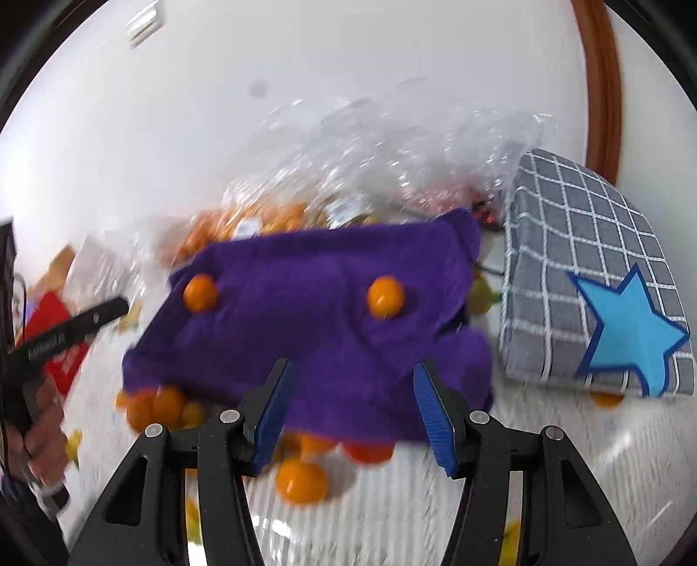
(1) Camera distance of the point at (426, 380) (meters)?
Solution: About 0.10 m
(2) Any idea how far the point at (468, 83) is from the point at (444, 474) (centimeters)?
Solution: About 50 cm
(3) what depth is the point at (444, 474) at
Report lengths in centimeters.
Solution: About 14 cm
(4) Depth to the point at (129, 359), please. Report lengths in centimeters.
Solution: About 21 cm
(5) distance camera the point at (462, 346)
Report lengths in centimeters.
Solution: About 17 cm
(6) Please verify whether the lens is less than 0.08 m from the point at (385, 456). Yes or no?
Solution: No
